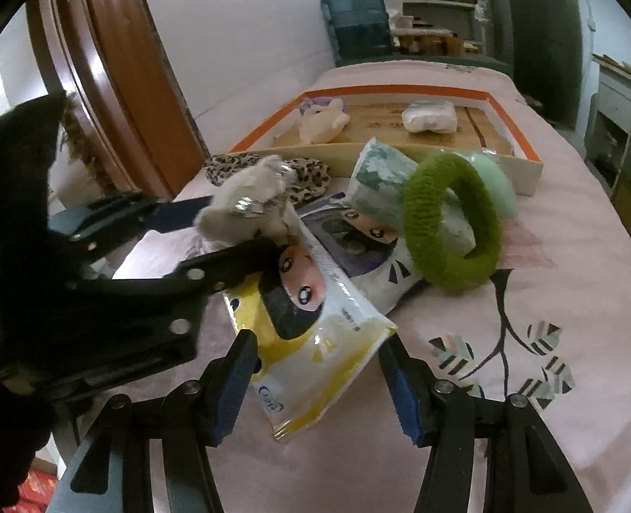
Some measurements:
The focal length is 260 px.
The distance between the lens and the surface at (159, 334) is 7.9 cm.
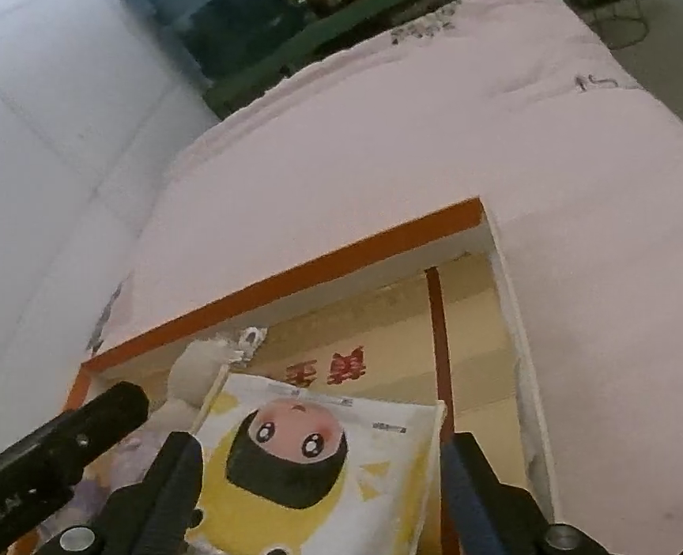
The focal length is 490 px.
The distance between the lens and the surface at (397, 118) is 39.5 cm.
